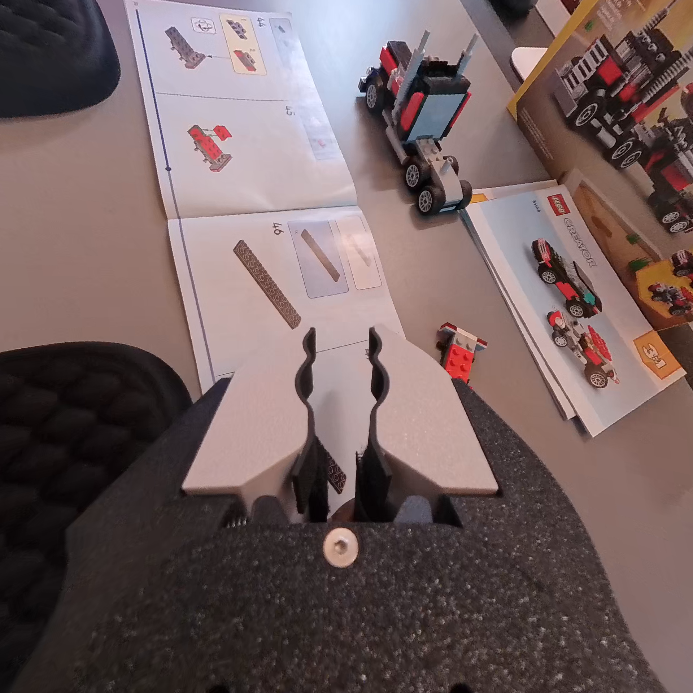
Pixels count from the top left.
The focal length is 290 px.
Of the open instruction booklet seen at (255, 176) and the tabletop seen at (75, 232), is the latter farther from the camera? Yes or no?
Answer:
no
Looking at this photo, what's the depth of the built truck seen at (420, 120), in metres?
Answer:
around 0.207 metres
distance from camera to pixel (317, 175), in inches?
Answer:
around 8.4 inches
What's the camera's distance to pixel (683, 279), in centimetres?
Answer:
around 22.7 centimetres
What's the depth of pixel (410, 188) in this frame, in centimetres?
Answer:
around 23.0 centimetres
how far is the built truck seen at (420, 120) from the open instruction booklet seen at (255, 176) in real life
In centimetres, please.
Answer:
around 12.4 centimetres
